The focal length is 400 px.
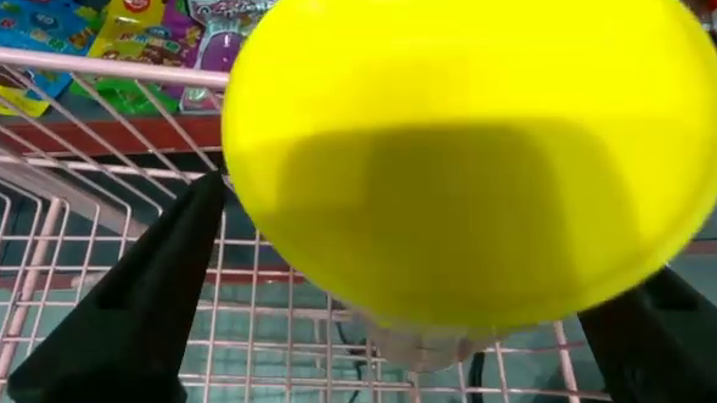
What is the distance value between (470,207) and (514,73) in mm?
22

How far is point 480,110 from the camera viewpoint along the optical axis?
0.061m

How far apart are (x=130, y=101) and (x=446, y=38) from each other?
45.8 centimetres

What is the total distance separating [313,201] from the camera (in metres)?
0.061

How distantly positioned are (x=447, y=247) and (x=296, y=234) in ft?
0.074

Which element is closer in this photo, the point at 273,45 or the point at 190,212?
the point at 273,45

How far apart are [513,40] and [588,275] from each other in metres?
0.037

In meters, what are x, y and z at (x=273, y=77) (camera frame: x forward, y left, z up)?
(0.069, 0.015, 0.022)

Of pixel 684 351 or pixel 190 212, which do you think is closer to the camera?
pixel 684 351

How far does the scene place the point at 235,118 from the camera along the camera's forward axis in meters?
0.069

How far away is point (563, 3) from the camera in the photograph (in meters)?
0.063

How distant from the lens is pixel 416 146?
0.061 metres

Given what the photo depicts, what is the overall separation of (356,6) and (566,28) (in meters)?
0.034

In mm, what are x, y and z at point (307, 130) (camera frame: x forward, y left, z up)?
(64, 8, 11)

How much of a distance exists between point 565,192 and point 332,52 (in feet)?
0.140

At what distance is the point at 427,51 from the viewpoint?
0.211 feet

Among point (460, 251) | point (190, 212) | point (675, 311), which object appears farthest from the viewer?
point (190, 212)

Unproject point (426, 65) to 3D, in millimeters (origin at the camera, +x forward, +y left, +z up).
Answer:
(64, -11, 22)

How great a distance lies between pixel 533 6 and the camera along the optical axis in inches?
2.50

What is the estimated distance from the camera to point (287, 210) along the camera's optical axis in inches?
2.43

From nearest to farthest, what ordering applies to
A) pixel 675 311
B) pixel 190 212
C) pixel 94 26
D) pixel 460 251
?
1. pixel 460 251
2. pixel 675 311
3. pixel 190 212
4. pixel 94 26

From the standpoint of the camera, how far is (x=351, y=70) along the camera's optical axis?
0.216ft
